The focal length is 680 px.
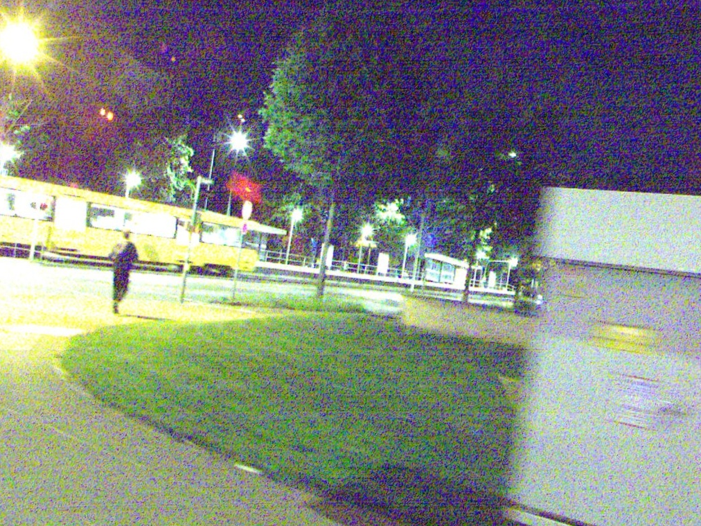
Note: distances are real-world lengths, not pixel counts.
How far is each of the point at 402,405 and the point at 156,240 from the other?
32.2 meters

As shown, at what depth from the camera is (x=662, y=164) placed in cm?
292

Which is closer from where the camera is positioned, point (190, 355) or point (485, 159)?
point (190, 355)

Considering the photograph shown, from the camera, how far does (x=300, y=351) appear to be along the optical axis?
762 centimetres

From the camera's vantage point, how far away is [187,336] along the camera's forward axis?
937cm

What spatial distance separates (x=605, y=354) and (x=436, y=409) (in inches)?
120

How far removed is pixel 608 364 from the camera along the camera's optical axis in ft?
10.0

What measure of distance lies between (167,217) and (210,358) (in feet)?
100

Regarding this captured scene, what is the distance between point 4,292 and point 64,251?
15.8 meters

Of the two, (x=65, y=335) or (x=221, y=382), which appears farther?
(x=65, y=335)

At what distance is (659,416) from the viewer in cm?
294

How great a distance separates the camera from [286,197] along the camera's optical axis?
74260 millimetres

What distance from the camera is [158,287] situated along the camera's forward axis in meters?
27.5

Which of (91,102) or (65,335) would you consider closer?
(65,335)

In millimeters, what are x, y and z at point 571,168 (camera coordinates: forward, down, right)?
(46123, -6072, 14739)

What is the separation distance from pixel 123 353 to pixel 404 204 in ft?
68.7

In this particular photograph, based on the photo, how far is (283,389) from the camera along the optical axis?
644cm

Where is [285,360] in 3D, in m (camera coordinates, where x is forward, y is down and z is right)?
(7.32, 1.00, -0.70)

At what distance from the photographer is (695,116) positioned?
289 centimetres

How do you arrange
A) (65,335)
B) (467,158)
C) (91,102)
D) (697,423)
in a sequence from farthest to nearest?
(91,102) > (467,158) > (65,335) > (697,423)

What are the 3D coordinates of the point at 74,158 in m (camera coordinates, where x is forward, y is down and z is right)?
(72.10, -10.57, -29.11)

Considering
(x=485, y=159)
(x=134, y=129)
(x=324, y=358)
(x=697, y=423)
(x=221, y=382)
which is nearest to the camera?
(x=697, y=423)

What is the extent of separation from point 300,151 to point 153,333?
61.4 feet
